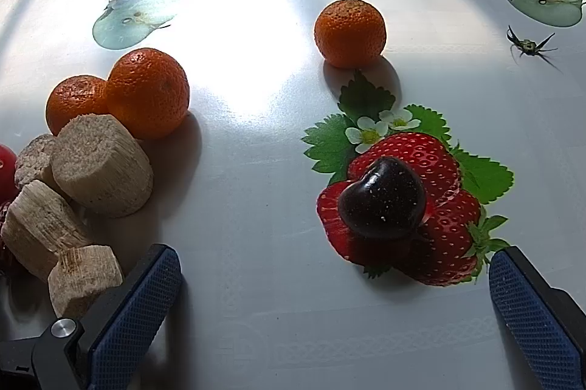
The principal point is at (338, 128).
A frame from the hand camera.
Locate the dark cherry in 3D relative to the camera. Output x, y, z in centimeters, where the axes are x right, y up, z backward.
(1.4, -1.7, -10.6)
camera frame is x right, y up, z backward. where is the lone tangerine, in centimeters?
(0.7, 4.4, -14.8)
